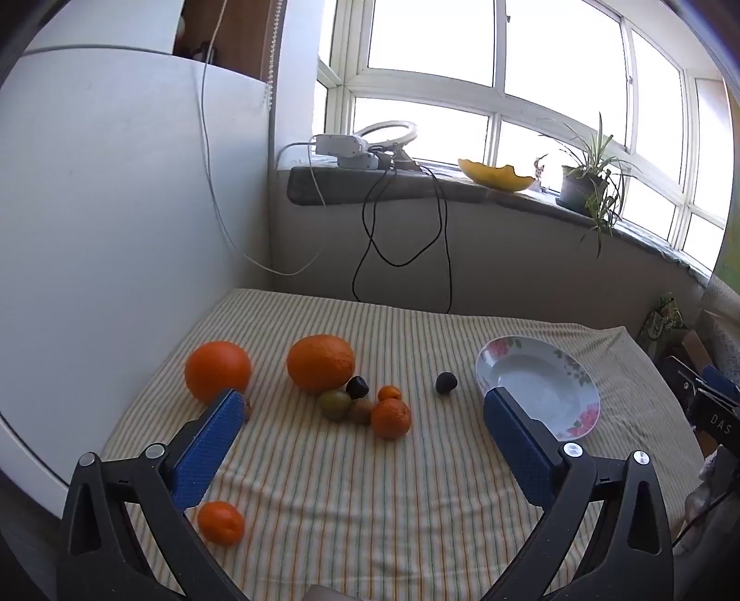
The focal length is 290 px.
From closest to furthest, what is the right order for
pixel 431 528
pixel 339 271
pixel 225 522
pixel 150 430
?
pixel 225 522 < pixel 431 528 < pixel 150 430 < pixel 339 271

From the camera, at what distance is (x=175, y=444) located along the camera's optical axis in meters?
0.065

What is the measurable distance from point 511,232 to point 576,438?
0.473 meters

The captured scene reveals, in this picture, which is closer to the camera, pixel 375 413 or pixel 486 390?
pixel 375 413

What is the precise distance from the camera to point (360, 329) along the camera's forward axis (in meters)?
0.403

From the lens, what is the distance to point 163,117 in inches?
8.55

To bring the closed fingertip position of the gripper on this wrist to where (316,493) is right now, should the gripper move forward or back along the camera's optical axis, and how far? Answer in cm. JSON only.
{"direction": "forward", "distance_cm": 7.0}

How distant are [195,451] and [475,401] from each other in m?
0.302

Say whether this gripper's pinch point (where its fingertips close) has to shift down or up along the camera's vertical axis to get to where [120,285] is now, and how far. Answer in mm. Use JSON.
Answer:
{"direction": "up", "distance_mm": 59}

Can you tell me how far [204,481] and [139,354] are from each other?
11.64 inches

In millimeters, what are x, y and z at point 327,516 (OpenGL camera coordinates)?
(-30, -166, -181)

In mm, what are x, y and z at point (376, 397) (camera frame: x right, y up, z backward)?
(13, -99, -304)

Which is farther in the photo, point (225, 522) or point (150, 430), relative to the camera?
point (150, 430)

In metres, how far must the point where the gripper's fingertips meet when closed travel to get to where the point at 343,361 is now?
0.157

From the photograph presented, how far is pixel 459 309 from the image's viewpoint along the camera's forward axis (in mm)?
668

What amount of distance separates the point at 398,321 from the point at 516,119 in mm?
1255

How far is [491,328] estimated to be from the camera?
1.404ft

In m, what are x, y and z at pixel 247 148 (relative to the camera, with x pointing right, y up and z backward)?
(-0.219, 0.296, -0.438)

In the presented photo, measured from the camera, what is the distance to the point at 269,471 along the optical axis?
21.3 cm

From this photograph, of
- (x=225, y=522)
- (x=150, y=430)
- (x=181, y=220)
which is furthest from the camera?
(x=181, y=220)

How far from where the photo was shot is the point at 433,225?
0.569m

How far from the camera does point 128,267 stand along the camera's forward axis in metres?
0.233

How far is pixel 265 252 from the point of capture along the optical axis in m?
0.613

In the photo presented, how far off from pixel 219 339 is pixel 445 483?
0.331 m

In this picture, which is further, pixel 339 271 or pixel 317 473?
pixel 339 271

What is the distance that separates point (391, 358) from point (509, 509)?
0.231 meters

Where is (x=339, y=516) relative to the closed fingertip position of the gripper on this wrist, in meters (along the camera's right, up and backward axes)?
(-0.020, -0.131, -0.051)
